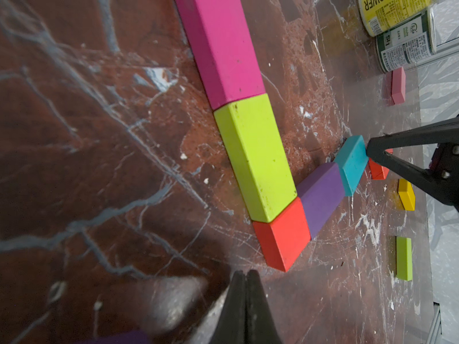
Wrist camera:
Camera view: the magenta block at x=214, y=20 left or right of the gripper?
Answer: Left
How far off is the lime green block at x=246, y=124 from the hand's fingertips? Don't use digits.
Answer: Three inches
Relative to where the hand is now, is the red corner block at x=283, y=235 left or right?
Answer: Right
